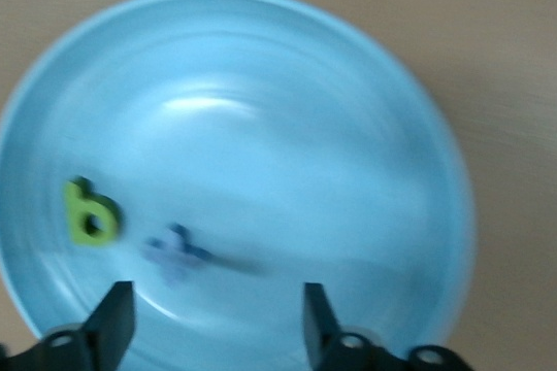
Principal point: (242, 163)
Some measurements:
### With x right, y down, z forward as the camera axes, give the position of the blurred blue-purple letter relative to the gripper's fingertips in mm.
(-19, -19, 26)

